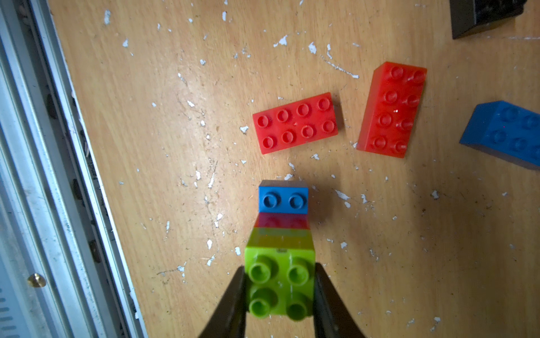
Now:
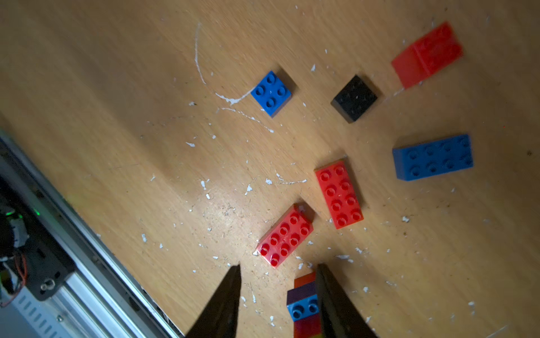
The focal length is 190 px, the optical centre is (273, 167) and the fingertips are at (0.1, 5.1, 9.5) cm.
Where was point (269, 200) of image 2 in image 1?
[299, 73]
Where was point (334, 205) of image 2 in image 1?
[381, 120]
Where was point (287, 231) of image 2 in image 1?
[305, 115]
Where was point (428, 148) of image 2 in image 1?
[530, 119]
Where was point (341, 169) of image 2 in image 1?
[420, 79]
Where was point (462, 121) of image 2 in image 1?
out of view
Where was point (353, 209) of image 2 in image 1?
[399, 138]
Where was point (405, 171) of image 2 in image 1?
[484, 132]
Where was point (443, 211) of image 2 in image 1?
[478, 210]
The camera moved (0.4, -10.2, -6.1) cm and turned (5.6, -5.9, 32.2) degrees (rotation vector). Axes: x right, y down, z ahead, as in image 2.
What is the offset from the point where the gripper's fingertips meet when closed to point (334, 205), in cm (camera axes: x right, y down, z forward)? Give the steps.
Match in image 1: (381, 120)
Lens distortion: small
Corrected for the turn = (381, 120) rotated by (-5.6, 5.9, -32.2) degrees = (365, 80)
Shift in y = 80 - 205 = -125 px
Pixels from centre = 80 - 167 = -87 px
Depth = (focal length · move down - pixels from centre · move ahead) / shift = (190 · (-10.2) - (-87) · (-6.1)) / (-125) = (-1938 - 530.7) / (-125) = -2468.7 / (-125) = 19.7 cm
Right of the camera ≈ 6.4 cm
Down from the camera ≈ 3.7 cm
Offset = (right, down, depth) - fingertips = (6.4, 3.7, 19.7) - (0.1, 5.1, 9.5) = (6.3, -1.4, 10.2) cm
Between the fingers? no
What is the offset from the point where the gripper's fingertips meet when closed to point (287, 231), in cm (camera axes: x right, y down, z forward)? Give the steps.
Match in image 1: (305, 115)
Lens distortion: small
Corrected for the turn = (305, 115) rotated by (-5.6, 5.9, -32.2) degrees = (296, 119)
Shift in y = 119 - 231 = -112 px
Pixels from centre = 119 - 167 = -48 px
Depth = (focal length · move down - pixels from centre · move ahead) / shift = (190 · (-10.2) - (-48) · (-6.1)) / (-112) = (-1938 - 292.8) / (-112) = -2230.8 / (-112) = 19.9 cm
Right of the camera ≈ 1.5 cm
Down from the camera ≈ 6.3 cm
Offset = (right, down, depth) - fingertips = (1.5, 6.3, 19.9) - (0.1, 5.1, 9.5) = (1.4, 1.2, 10.4) cm
Between the fingers? no
